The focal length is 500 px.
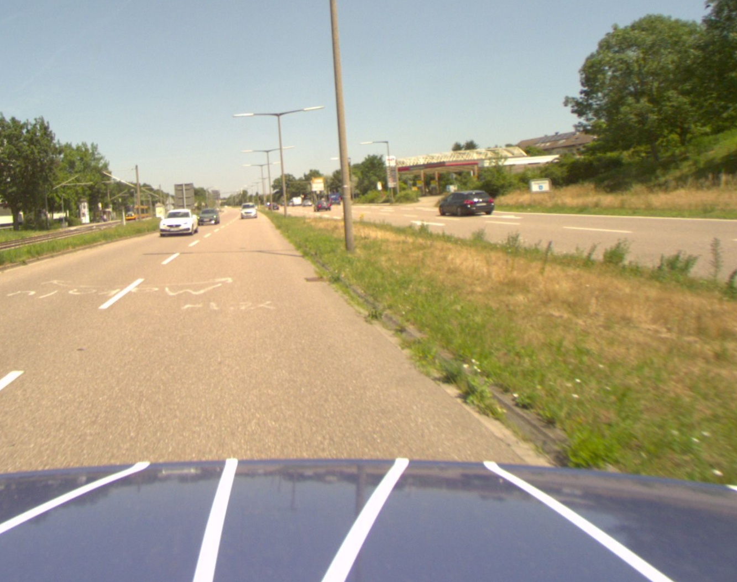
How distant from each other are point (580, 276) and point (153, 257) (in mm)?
11680

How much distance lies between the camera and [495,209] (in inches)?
1127

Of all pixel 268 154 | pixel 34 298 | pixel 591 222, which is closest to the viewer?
pixel 34 298

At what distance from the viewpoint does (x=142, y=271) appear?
1200 cm

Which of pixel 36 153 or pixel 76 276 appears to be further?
pixel 36 153

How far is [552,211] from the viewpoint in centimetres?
2820

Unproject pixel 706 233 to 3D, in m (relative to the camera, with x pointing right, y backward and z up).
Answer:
(8.53, -16.22, 1.73)

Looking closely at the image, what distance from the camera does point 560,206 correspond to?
29858 millimetres

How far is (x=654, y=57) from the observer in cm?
3510

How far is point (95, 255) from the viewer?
15939mm

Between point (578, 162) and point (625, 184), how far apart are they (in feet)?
40.7

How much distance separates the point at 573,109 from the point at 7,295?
1504 inches

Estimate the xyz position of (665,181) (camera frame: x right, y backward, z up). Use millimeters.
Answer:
(16882, -35292, 6871)

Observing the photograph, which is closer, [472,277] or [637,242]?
[472,277]

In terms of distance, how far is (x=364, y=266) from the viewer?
11.0m

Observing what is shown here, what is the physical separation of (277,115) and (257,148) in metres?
28.9

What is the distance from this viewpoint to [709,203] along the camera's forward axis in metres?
22.2

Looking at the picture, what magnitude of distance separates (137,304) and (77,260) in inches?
326

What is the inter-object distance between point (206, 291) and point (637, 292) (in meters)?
6.73

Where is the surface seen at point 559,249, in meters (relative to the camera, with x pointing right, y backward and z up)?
(4.58, -14.65, 1.17)

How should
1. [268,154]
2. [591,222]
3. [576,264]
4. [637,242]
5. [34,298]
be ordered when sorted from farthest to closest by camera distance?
[268,154]
[591,222]
[637,242]
[576,264]
[34,298]

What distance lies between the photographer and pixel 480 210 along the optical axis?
1126 inches

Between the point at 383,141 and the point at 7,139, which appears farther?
the point at 383,141
